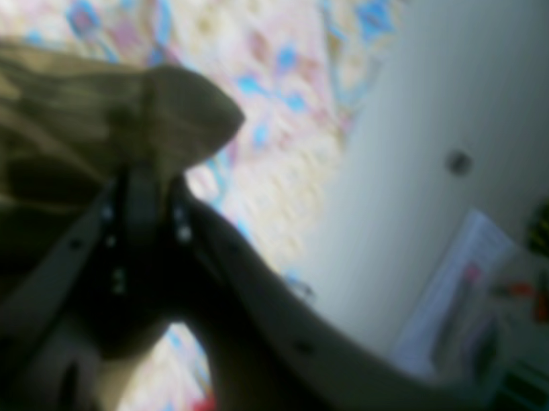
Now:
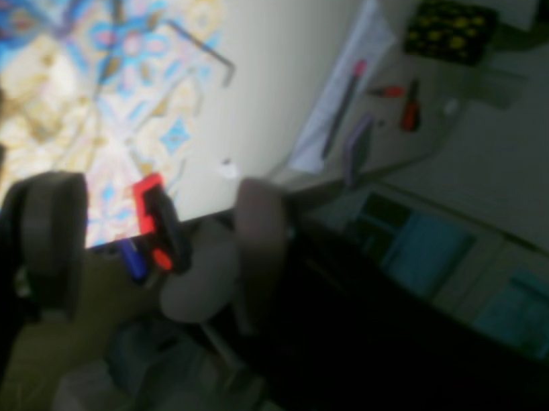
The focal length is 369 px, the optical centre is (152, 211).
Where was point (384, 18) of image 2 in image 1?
[497, 227]
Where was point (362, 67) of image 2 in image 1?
[474, 272]
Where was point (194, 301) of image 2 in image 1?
out of view
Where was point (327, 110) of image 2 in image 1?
[431, 315]
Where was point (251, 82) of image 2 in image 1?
[332, 298]
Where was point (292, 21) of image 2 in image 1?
[378, 240]
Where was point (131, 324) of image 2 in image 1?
out of view
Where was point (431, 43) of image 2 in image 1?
out of view
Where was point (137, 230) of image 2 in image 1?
out of view
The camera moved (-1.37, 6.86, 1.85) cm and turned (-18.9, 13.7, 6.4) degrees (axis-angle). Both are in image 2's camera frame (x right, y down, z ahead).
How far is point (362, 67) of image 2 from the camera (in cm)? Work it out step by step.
Match in image 1: (474, 272)
Lens distortion: small
With the camera's turn undone = (474, 272) rotated by (18.9, -13.7, -6.4) degrees = (344, 122)
Shift in y = 122 - 67 = 55 px
Pixels from centre = 122 - 211 = -89 px
Depth = (focal length · move down - pixels from centre · move ahead) / shift = (369 · 6.86 - (-89) · 1.85) / 55 = (2531.34 - (-164.65)) / 55 = 2695.99 / 55 = 49.0 cm
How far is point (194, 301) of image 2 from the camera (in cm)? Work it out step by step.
Match in image 1: out of view, so can't triangulate
Depth by eye ≈ 118.2 cm
